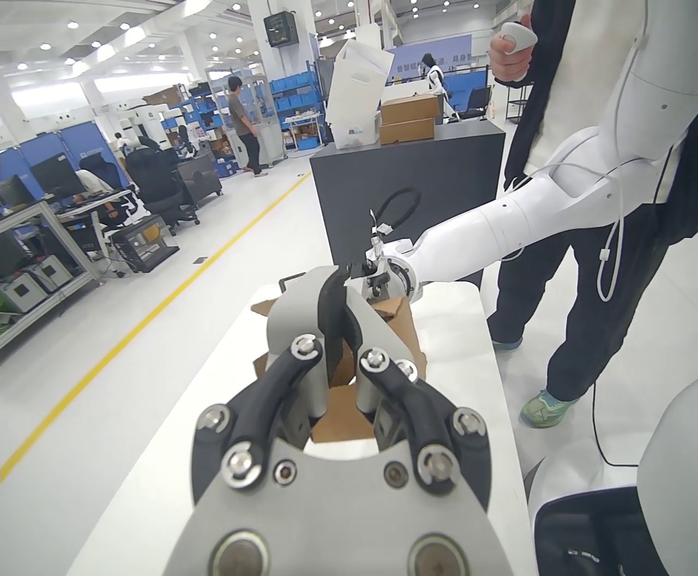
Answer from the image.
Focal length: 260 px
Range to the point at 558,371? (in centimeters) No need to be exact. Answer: around 88 centimeters
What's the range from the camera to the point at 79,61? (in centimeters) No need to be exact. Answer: around 468 centimeters
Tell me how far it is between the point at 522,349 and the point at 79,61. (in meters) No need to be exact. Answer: around 8.77 meters
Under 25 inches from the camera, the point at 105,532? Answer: yes
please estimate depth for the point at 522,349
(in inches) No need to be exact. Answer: around 47 inches
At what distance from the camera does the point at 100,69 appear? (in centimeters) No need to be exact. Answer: around 488 centimeters
